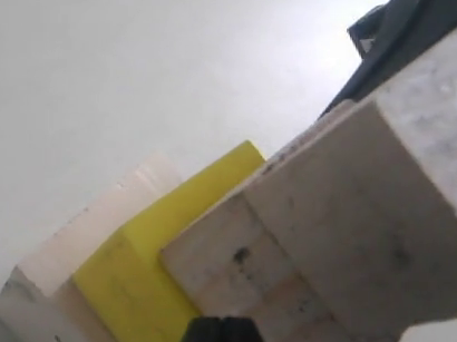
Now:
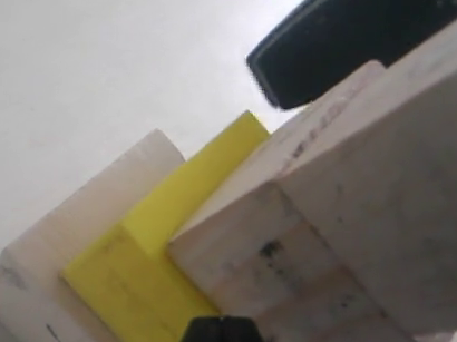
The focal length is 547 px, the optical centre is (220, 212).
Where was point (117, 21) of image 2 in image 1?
[122, 52]
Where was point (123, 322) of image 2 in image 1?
[123, 330]
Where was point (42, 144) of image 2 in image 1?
[53, 168]
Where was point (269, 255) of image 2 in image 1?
[240, 261]
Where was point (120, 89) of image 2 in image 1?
[126, 115]
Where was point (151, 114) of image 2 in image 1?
[154, 138]
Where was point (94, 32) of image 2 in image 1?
[100, 63]
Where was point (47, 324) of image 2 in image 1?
[55, 334]
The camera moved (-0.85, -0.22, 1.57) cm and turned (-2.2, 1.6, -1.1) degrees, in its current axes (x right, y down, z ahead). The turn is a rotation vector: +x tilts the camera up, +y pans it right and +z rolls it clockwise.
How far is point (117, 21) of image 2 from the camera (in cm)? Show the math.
Match in image 1: (122, 52)
Lens distortion: small
With the camera's turn undone = (122, 52) rotated by (2.2, -1.6, 1.1) degrees = (108, 26)
Parallax in x = 108 − 117 = -9 px, too small to triangulate
Estimated depth ≈ 33.2 cm
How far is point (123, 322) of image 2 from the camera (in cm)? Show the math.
Match in image 1: (123, 330)
Lens distortion: small
With the camera's turn undone = (123, 330) rotated by (2.2, -1.6, 1.1) degrees = (106, 307)
Parallax in x = 106 − 123 = -17 px
Pixels from centre = 106 − 220 = -114 px
Depth = (focal length × move right − pixels from centre × move ahead) ÷ parallax = (547 × (-0.85) − (-114) × 1.57) ÷ (-17) = (-464.95 − (-178.98)) ÷ (-17) = -285.97 ÷ (-17) = 16.8 cm
